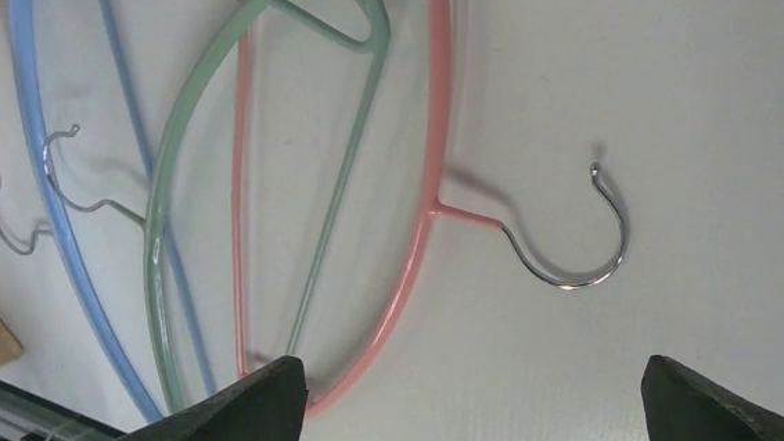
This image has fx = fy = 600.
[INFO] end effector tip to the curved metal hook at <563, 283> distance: 11.5 centimeters.
